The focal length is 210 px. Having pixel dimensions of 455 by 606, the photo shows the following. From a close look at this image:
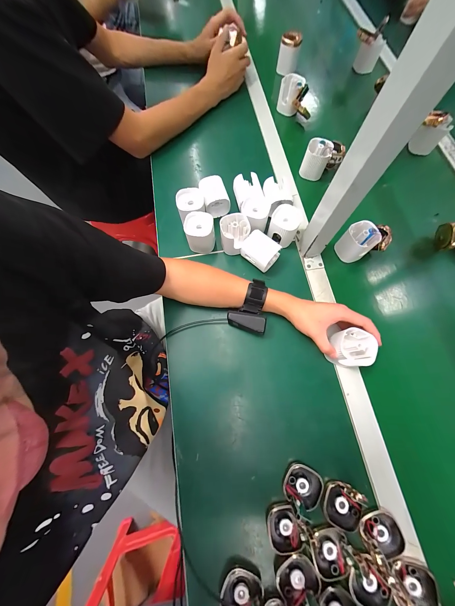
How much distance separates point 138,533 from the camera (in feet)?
2.652

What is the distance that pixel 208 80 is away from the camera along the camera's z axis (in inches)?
22.94

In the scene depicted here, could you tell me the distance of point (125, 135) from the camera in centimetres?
50.3

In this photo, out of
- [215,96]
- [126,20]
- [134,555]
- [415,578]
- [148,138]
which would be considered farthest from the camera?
[126,20]

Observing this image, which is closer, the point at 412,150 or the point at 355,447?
the point at 355,447

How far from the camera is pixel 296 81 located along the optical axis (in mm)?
540

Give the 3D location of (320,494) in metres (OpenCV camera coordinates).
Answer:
(0.140, 0.287, 0.323)

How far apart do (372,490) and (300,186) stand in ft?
2.069

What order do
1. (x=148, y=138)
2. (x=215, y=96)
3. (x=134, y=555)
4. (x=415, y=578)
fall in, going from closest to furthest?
(x=415, y=578)
(x=148, y=138)
(x=215, y=96)
(x=134, y=555)

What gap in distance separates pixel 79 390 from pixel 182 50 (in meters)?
0.913

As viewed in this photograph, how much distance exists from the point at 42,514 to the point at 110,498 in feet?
0.185

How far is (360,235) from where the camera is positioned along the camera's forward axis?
1.350 feet

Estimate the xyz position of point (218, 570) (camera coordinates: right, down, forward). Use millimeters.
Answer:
(-12, 374, 300)

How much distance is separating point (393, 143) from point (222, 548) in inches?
22.32

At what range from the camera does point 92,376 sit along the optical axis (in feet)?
0.894

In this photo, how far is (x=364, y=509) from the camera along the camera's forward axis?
322 mm

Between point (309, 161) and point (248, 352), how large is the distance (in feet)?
1.510

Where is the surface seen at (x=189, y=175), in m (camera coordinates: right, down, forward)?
(-0.096, -0.323, 0.542)

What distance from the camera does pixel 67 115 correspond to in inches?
17.90

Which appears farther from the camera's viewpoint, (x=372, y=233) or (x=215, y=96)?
(x=215, y=96)

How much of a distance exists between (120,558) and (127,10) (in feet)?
8.778

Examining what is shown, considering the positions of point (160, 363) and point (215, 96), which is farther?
point (215, 96)

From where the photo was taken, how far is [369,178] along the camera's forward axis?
272 mm
